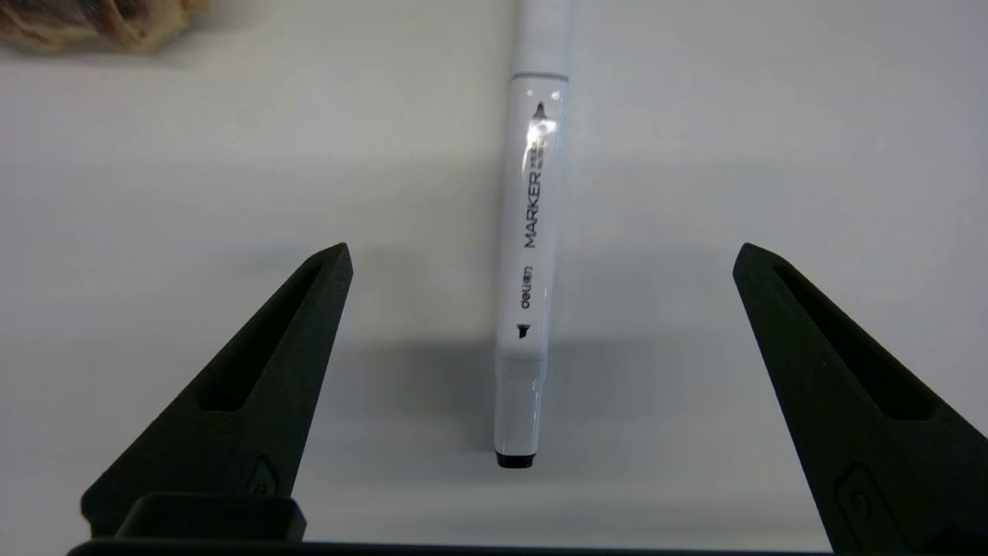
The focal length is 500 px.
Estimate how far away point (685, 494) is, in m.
0.162
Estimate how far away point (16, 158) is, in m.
0.142
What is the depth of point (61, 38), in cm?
12.6
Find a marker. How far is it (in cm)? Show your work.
Location: (540, 82)
Edges: (502, 232), (557, 235)
Apparent size = √((557 - 502)² + (235 - 232)²) = 55 px
Actual size ≈ 1.6 cm
Depth = focal length · actual size / apparent size = 500 · 1.6 / 55 = 14.5 cm
